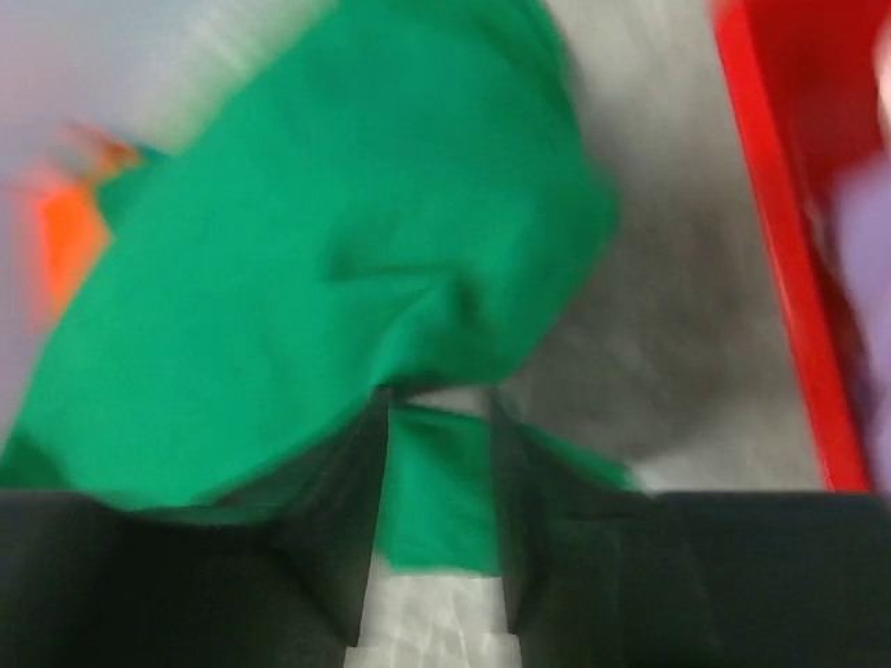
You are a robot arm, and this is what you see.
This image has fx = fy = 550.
(1) Left or right of the claw is the green cloth at column 407, row 103?
Solution: In this image, the green cloth at column 407, row 103 sits on the gripper's left.
(2) How far in front of the tool tip does the green cloth at column 407, row 103 sit along the gripper's pointing direction, ignoring sideways offset? In cm, please.
Solution: Counting only the direction the gripper points, the green cloth at column 407, row 103 is ahead of the jaw tips by 24.1 cm.
